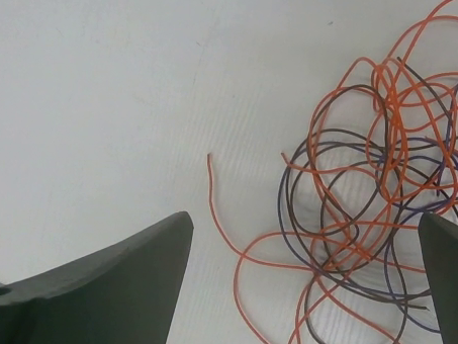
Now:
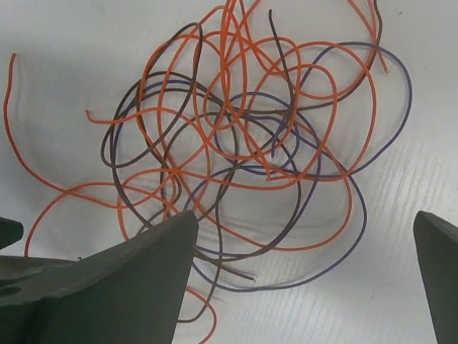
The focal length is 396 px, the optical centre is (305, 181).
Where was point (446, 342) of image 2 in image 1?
on the gripper
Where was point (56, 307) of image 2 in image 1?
on the gripper
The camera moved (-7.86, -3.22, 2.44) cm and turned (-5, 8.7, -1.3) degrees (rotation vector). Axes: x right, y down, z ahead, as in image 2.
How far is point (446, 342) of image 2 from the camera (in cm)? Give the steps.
Match in image 1: it moves with the camera, so can't triangulate
Depth ≈ 11.8 cm
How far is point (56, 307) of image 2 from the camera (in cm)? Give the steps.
Match in image 1: it moves with the camera, so can't triangulate
Depth ≈ 7.0 cm
